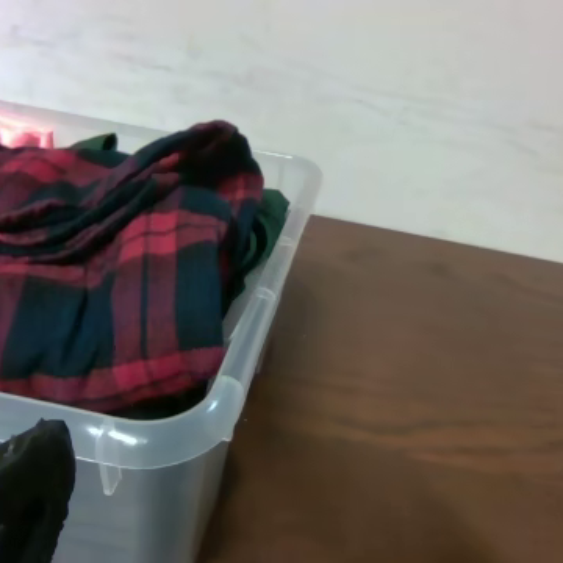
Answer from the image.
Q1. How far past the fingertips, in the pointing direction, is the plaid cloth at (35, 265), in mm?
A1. 140 millimetres

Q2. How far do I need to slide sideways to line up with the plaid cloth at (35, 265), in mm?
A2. Left 133 millimetres

